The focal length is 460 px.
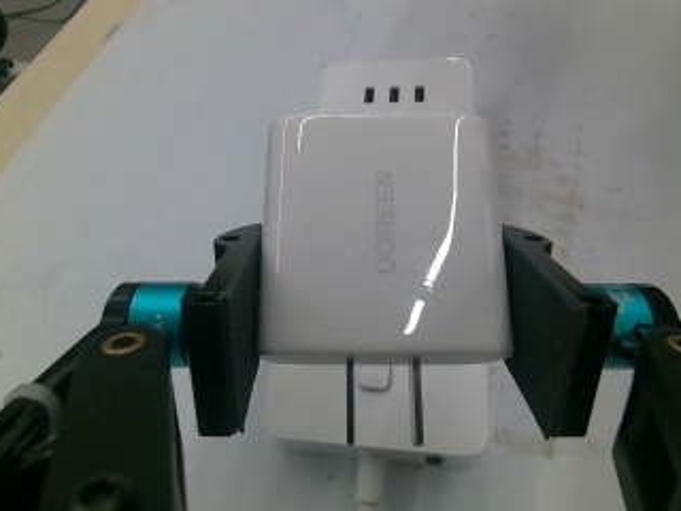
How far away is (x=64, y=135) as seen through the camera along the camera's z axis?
1.055 ft

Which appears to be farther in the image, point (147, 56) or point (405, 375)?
point (147, 56)

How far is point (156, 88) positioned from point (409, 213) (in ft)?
0.995

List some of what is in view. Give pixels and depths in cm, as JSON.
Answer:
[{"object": "white UGREEN charger", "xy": [379, 250], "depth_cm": 9.4}]

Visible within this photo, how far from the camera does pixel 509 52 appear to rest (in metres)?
0.307

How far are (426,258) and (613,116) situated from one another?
0.241m

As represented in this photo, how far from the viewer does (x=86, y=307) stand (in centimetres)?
24.9

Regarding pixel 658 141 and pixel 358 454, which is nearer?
pixel 358 454

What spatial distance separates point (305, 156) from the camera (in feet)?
0.331

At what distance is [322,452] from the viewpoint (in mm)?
190

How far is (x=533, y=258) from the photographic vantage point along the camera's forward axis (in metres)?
0.088

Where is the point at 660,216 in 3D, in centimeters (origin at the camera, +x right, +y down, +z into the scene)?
(16.2, -2.0, 23.3)

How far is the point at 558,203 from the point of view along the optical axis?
9.62 inches

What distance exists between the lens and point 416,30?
0.330m

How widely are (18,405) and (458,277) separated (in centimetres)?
7.7

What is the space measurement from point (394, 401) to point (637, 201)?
0.556ft

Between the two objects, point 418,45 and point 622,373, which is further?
point 418,45

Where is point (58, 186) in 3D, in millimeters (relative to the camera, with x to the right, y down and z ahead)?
(-184, -45, 298)
